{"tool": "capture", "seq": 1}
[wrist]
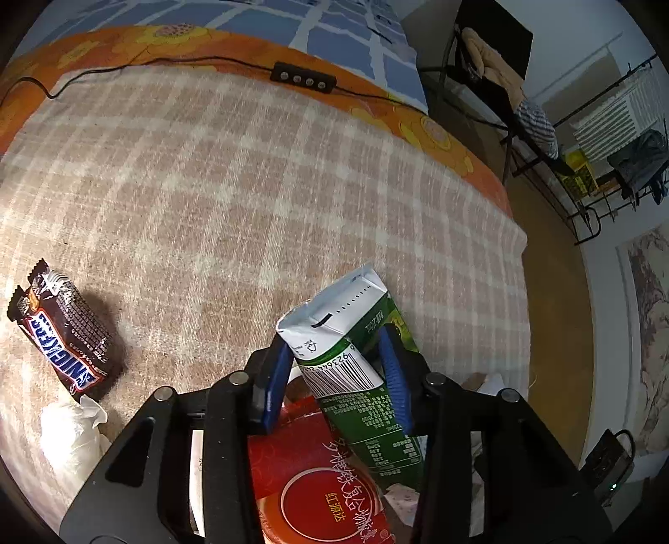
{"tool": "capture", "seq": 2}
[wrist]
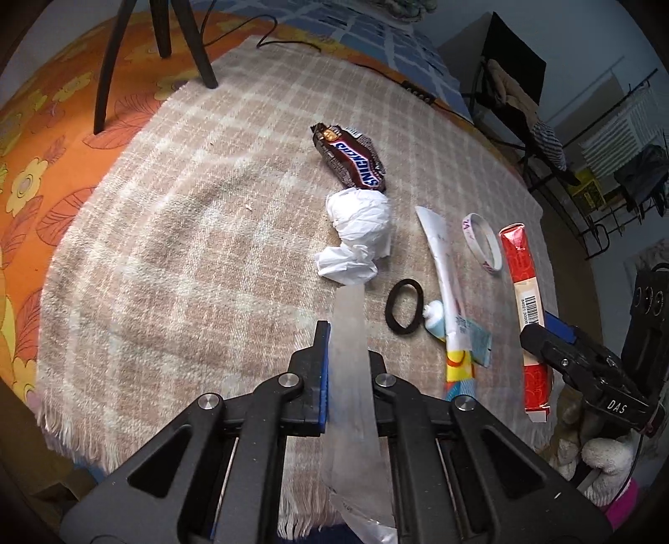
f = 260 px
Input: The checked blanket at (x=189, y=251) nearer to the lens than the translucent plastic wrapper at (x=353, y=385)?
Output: No
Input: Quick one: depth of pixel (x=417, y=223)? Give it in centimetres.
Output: Somewhere near 23.2 cm.
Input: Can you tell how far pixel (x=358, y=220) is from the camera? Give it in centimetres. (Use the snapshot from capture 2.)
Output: I'd say 16.5 cm.
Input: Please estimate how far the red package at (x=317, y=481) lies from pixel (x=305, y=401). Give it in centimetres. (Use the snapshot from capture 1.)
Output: roughly 4.7 cm
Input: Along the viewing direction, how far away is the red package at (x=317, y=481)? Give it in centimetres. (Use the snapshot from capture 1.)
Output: I'd estimate 9.6 cm.
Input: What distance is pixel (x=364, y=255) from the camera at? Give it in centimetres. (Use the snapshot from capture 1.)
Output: That's 18.3 cm.
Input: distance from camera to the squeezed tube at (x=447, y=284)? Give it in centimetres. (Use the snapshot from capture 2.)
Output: 18.6 cm.
